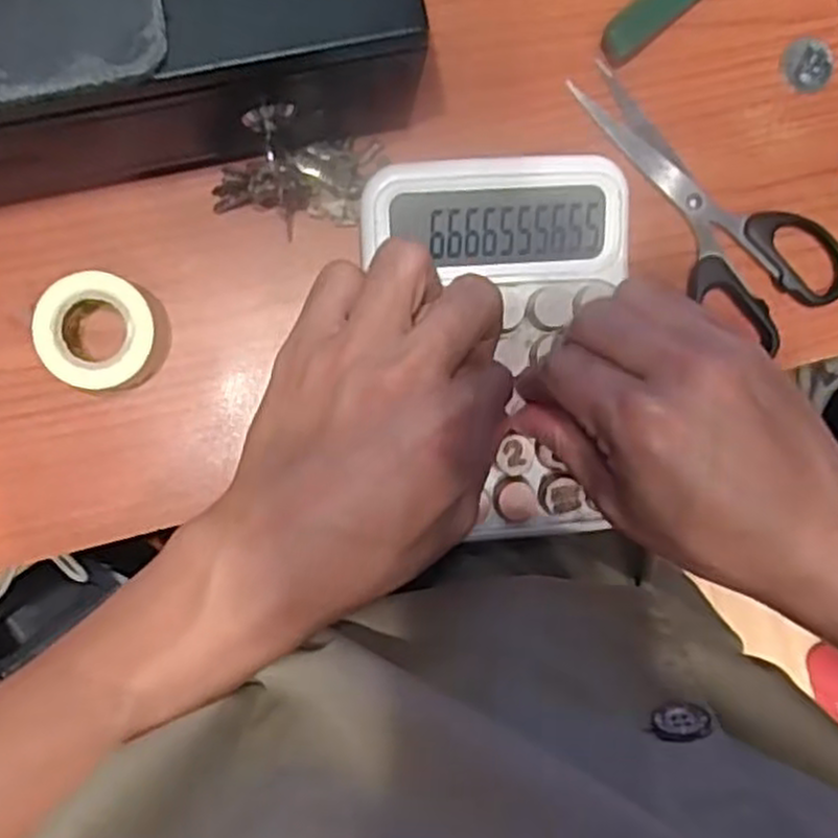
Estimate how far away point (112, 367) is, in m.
0.310
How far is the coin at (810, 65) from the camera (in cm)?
36.2
